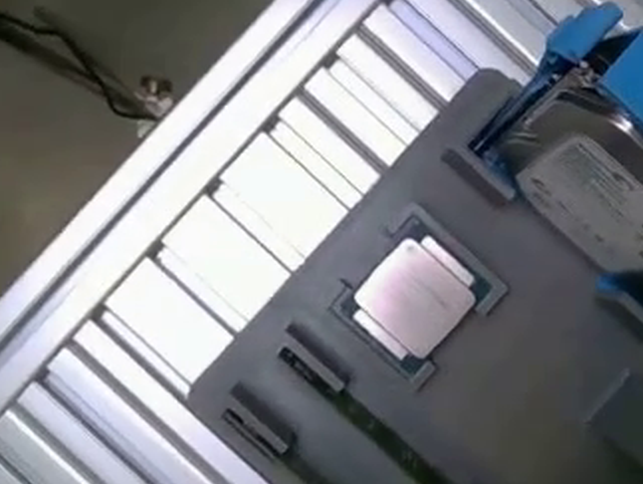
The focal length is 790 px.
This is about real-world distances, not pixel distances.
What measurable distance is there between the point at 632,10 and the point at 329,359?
21.3cm

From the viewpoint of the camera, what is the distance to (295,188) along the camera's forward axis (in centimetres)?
36.4

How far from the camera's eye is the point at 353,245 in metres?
0.35

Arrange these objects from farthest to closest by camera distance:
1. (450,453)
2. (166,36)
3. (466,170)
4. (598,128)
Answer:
1. (166,36)
2. (450,453)
3. (466,170)
4. (598,128)

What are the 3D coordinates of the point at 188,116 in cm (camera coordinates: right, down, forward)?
(-6.1, -5.7, 36.7)

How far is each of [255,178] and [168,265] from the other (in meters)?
0.06

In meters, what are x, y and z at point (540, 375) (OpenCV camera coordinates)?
(0.099, 0.060, 0.347)

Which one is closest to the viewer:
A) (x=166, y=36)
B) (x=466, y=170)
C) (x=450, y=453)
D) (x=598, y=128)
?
(x=598, y=128)

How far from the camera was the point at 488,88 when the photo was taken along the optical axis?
354 mm

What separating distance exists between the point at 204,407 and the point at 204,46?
0.93m

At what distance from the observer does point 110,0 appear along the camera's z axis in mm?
1226

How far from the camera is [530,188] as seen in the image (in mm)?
320

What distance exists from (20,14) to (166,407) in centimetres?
105.0

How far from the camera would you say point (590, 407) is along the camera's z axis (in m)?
0.35

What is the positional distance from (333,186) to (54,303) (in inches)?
5.57

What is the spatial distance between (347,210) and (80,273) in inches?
5.03

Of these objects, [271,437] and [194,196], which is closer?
[271,437]

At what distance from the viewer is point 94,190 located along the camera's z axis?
1.22 meters

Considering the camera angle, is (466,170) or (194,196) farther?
(194,196)

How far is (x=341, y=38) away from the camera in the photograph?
36.5cm

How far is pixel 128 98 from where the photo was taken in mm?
775

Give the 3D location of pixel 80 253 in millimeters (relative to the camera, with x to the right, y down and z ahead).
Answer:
(-112, 6, 371)
